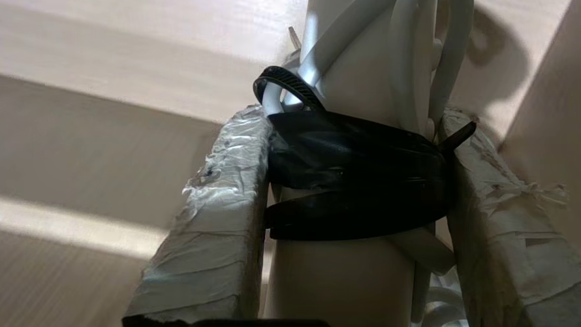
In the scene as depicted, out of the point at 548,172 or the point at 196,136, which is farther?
the point at 196,136

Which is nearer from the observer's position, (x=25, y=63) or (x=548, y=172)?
(x=548, y=172)

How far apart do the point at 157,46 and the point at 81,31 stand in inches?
1.99

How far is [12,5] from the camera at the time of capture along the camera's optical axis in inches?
11.08

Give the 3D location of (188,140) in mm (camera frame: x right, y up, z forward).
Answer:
(-68, 16, 288)

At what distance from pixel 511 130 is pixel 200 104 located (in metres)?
0.22

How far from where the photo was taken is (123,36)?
0.28 m

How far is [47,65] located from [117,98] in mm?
51

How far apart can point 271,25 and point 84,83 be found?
5.54 inches

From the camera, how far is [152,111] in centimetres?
30.8

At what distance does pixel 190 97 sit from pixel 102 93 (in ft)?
0.21

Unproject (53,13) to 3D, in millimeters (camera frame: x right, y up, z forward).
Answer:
(-156, 99, 281)

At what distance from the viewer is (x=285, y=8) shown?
0.27 meters

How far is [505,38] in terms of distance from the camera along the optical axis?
255mm

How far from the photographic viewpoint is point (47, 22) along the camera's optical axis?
285 mm

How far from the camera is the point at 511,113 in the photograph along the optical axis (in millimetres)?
278

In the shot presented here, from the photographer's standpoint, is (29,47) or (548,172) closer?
(548,172)

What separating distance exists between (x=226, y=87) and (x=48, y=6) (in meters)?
0.12

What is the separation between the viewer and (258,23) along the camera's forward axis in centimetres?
27.1

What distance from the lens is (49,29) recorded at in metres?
0.29

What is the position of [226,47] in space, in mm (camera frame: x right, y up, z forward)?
(-42, 78, 281)
